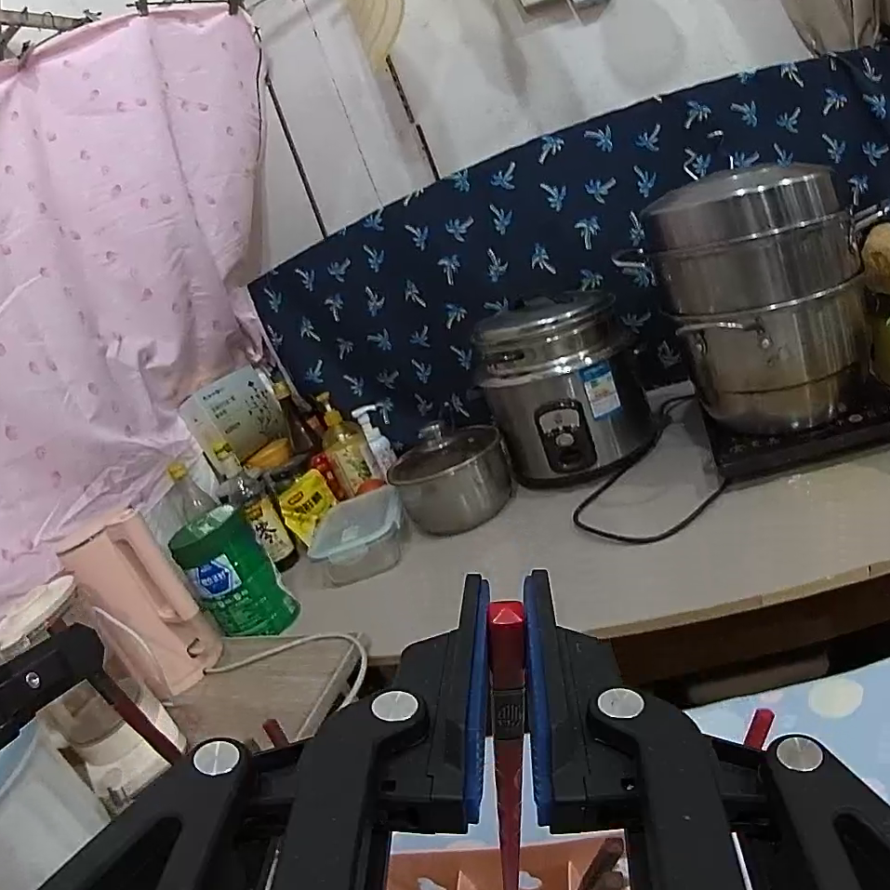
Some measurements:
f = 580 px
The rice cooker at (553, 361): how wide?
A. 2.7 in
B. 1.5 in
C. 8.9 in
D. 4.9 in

C.

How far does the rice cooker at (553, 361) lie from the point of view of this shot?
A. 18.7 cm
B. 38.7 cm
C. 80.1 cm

C.

